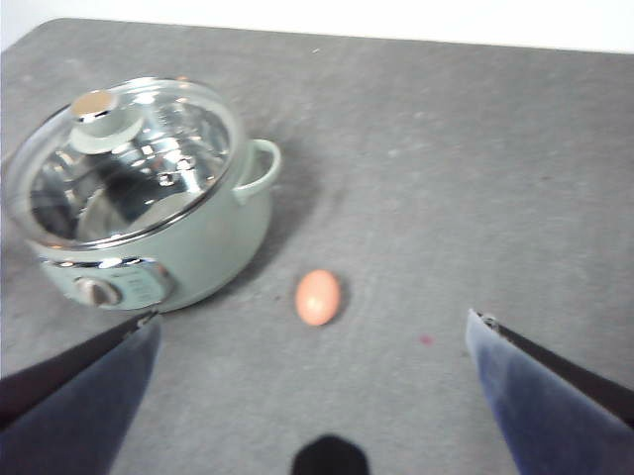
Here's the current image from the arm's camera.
Operator: If a caption for this image read 'the brown egg located at [318, 296] is on the right, the knob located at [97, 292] is on the left', would the caption contain an error? Return JSON.
Robot: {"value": "no"}
Operator: For a loop over y counting down from height-1 in top-left-origin pixel coordinates, which is reached first, the knob or the lid? Return JSON.
Robot: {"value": "the knob"}
Operator: To push the brown egg located at [318, 296] away from the lid, which side of the brown egg located at [318, 296] does my hand go on, left or right, from the camera's view? Return JSON.
Robot: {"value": "left"}
Operator: To fix the centring error on the lid, should the camera be rotated left or right? Return JSON.
Robot: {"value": "left"}
Operator: If I draw an arrow from the gripper to the knob, does it point right or left? Return JSON.
Robot: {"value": "left"}
